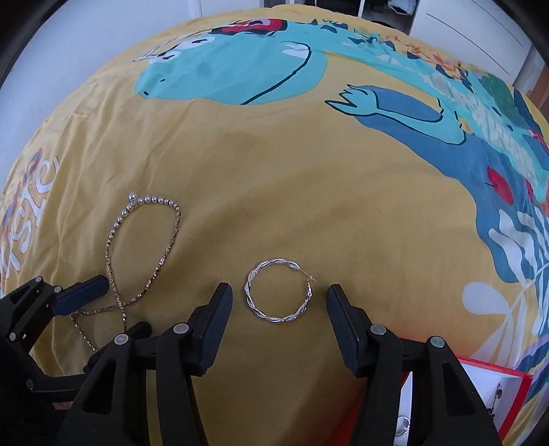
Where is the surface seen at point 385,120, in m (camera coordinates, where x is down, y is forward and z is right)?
(-0.113, 0.169, 0.106)

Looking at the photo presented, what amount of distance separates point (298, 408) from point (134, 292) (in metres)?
0.125

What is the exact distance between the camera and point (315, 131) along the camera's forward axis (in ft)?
0.522

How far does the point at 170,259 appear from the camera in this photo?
121 mm

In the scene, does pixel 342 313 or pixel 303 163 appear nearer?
pixel 342 313

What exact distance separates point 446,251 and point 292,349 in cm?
12.7

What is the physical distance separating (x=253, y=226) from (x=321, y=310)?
0.064 metres

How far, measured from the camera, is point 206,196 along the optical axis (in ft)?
0.449

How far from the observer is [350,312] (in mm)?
85

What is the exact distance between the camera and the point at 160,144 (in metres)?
0.154

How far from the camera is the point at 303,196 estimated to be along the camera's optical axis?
0.137m

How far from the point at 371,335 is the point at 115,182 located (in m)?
0.211

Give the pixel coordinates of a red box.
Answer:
(498,387)

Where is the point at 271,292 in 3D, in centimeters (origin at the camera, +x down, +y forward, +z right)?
(3.3, 11.7, -0.4)

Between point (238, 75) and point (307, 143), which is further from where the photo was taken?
point (238, 75)

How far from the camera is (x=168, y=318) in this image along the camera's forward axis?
0.357 ft

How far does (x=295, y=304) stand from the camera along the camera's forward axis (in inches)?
4.50

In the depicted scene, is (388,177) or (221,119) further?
(221,119)

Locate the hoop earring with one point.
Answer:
(278,291)
